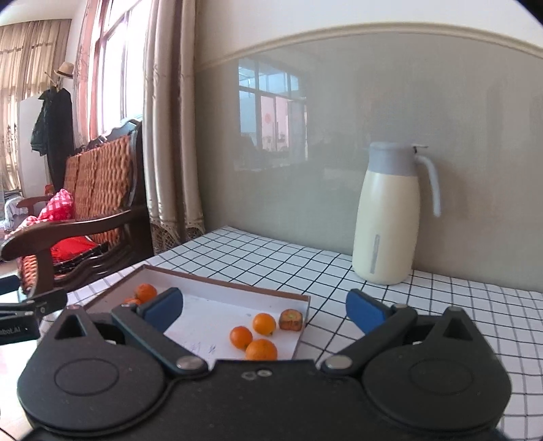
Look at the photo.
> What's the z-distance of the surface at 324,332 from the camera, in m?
0.352 meters
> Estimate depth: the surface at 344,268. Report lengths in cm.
53.0 centimeters
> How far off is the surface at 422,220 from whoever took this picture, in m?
0.478 meters
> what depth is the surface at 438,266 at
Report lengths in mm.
477 millimeters
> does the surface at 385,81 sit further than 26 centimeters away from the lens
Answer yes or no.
Yes
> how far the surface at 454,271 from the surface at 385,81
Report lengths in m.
0.454 meters
